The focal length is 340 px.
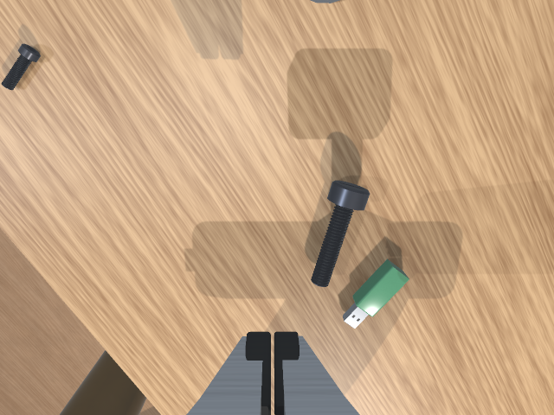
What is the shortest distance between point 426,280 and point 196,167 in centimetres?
14.0

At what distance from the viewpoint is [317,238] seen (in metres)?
0.185

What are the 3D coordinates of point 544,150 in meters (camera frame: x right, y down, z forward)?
(0.134, -0.028, 0.172)

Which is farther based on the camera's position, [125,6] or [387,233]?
[387,233]

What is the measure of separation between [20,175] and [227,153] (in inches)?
4.20

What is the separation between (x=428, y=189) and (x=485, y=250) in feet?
0.161

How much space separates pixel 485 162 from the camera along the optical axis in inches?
6.83

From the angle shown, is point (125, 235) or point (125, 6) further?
point (125, 235)

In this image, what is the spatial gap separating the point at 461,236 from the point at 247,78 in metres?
0.139

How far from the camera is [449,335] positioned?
0.202 m

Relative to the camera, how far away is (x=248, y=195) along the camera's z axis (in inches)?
7.01

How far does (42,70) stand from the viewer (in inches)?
6.34

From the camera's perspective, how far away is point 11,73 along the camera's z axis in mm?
156

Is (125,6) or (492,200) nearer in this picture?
(125,6)

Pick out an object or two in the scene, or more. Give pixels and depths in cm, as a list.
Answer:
- bolt [338,226]: 16.9 cm
- plug [375,293]: 18.2 cm

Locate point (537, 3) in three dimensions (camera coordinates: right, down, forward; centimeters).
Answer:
(11.7, -9.2, 15.4)

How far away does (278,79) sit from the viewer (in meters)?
0.162

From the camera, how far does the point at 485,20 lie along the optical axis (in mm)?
155
